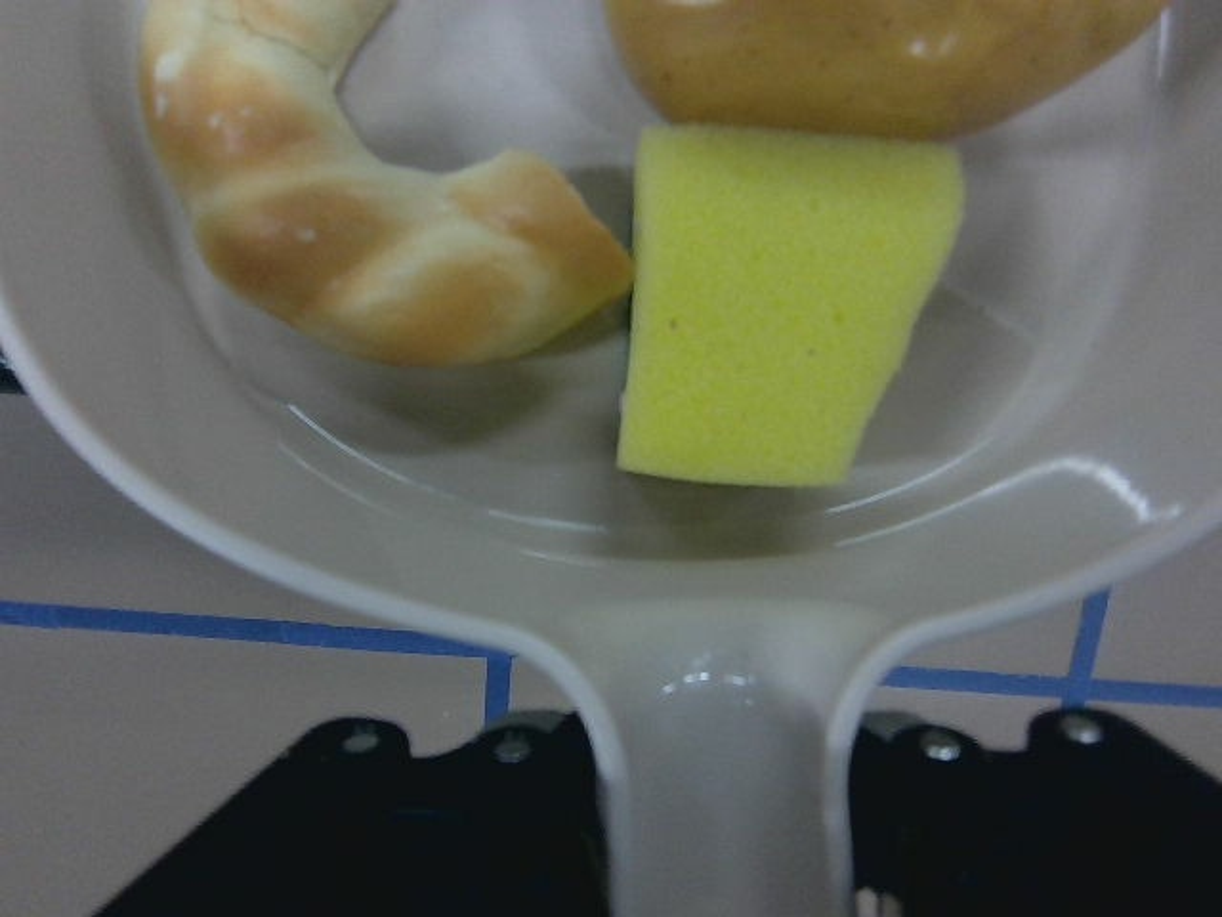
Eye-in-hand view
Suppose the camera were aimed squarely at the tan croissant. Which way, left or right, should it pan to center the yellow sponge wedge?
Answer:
Right
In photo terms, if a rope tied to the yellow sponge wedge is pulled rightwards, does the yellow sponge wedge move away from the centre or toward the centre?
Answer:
Away from the centre
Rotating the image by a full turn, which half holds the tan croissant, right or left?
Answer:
Left
